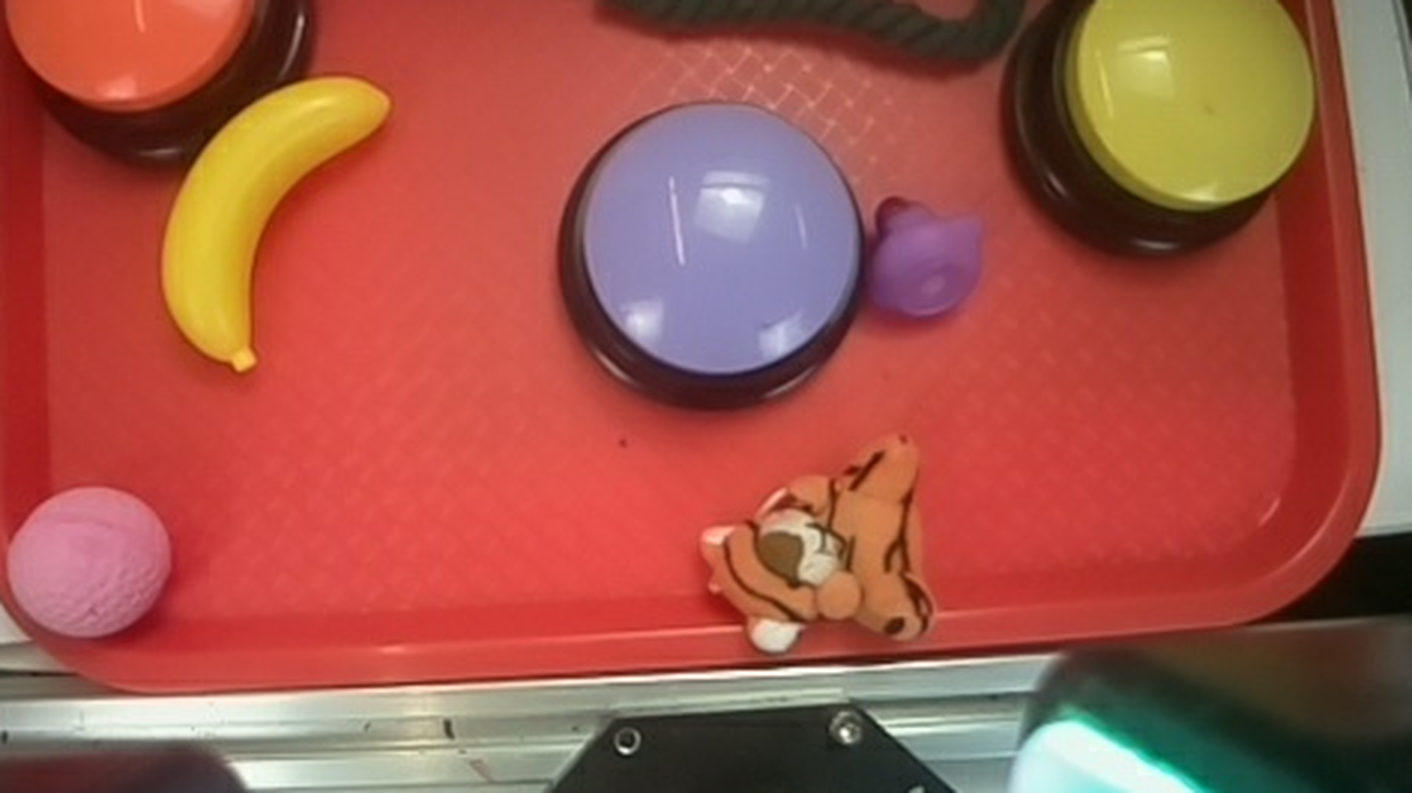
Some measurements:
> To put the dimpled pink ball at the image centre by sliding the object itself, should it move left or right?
right
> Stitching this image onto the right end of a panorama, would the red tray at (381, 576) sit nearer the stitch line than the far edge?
yes
